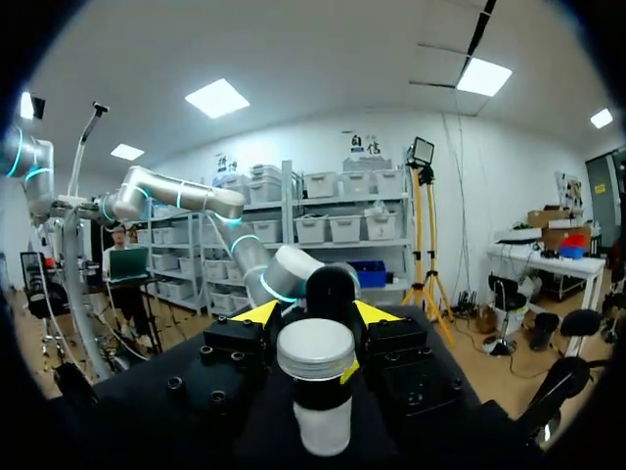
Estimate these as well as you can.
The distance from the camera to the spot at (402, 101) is 6.5 feet.
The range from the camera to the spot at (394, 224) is 5.8 feet.
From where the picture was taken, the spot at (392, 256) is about 7.1 feet away.
